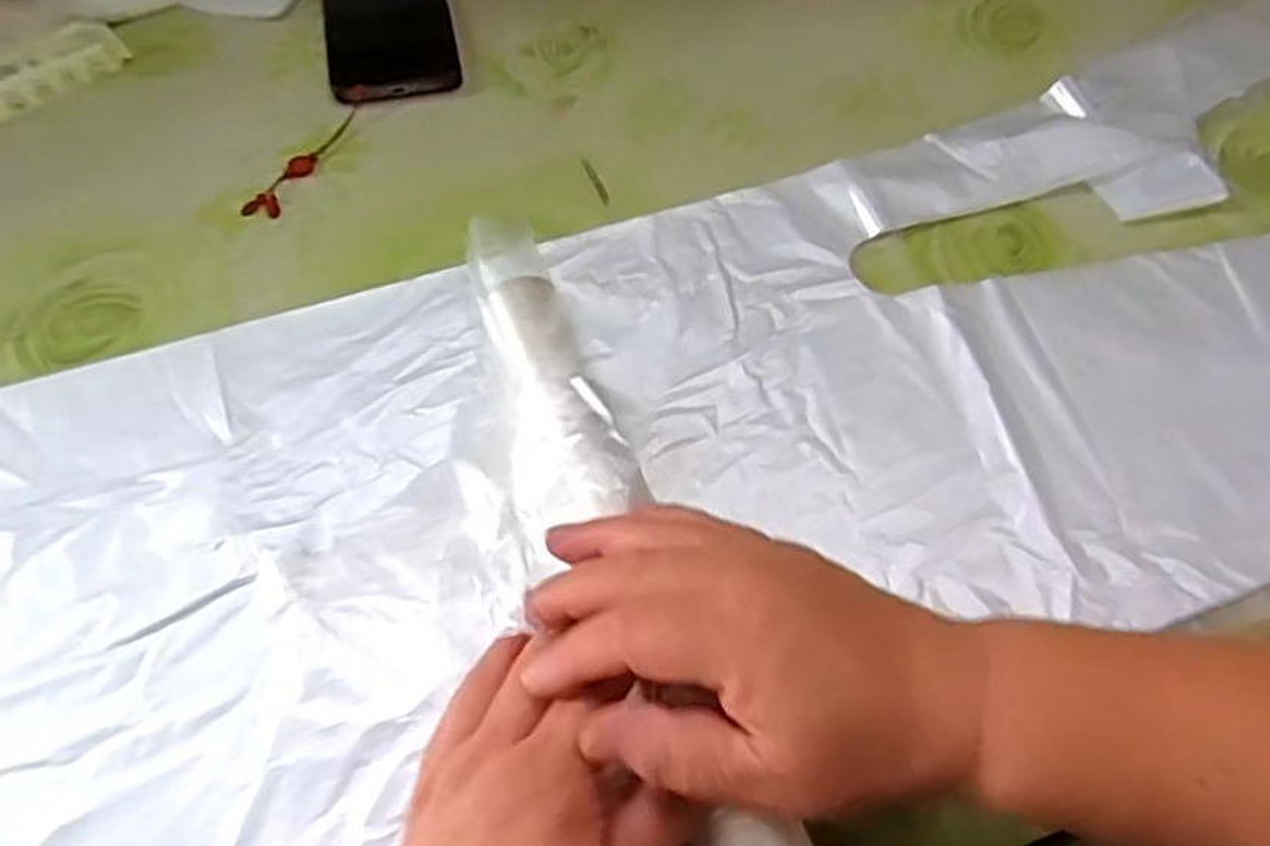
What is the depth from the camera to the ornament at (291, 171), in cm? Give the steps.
Edges: (356, 109), (247, 218)
True span across the line of sight ≈ 8.8 cm
Apparent span = √((356 - 247)² + (218 - 109)²) = 154 px
Focal length ≈ 930 px
Distance = focal length · true span / apparent span = 930 · 8.8 / 154 = 53.1 cm
